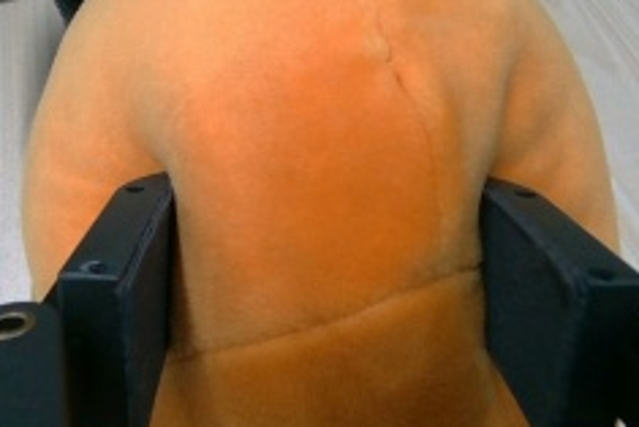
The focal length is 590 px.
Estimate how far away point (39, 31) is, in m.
0.226
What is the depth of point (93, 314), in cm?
6.5
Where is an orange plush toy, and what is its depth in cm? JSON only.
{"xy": [314, 61], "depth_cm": 8.1}
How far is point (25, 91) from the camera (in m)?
0.209
